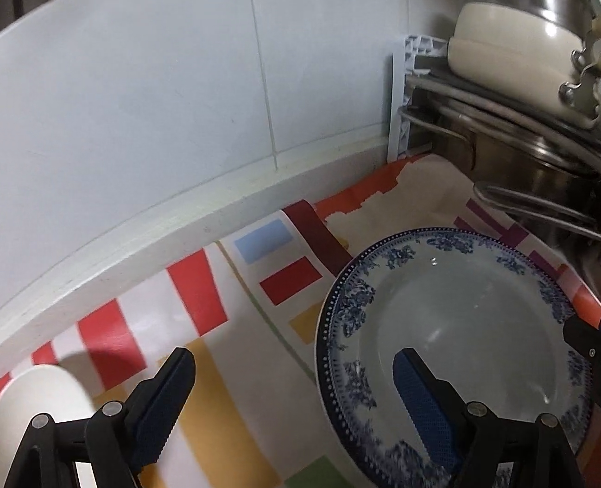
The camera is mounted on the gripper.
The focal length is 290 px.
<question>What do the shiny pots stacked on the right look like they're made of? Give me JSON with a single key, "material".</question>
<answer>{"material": "metal"}</answer>
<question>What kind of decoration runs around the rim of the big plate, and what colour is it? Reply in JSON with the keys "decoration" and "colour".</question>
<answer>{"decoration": "floral", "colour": "blue"}</answer>
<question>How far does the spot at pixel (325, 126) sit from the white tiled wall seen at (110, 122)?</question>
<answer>17.7cm</answer>
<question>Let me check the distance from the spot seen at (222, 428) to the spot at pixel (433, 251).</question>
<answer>18.5cm</answer>
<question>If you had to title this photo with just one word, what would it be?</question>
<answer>Kitchenware</answer>
